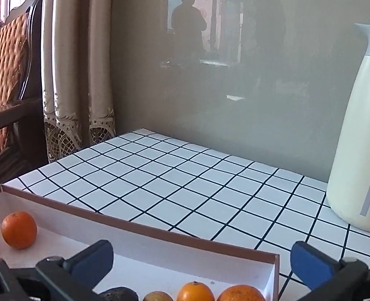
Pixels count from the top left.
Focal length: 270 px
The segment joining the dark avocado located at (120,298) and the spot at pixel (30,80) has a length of 0.727 m.
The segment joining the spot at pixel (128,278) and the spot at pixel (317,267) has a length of 0.189 m.
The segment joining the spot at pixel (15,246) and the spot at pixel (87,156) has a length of 0.266 m.
